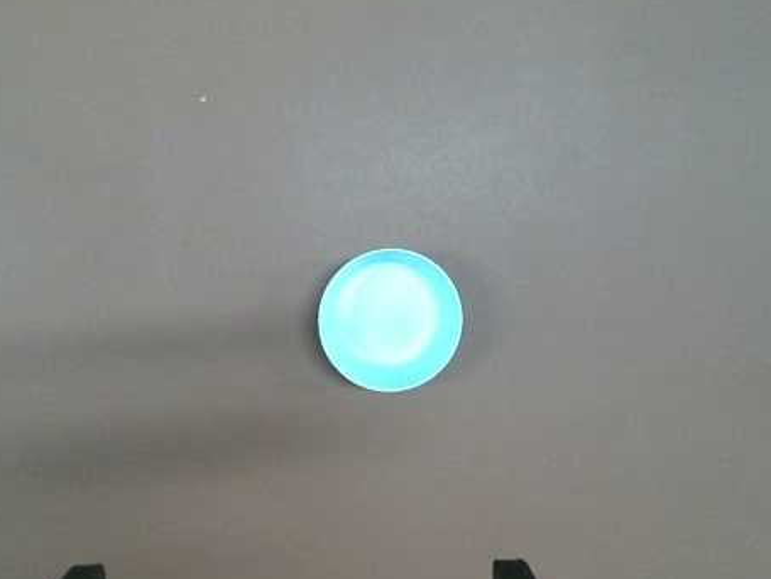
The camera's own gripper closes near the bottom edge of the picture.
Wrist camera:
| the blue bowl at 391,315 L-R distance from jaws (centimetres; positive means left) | -5.7 |
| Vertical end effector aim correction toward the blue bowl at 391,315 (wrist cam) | up |
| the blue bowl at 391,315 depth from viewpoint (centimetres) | 58.3 |
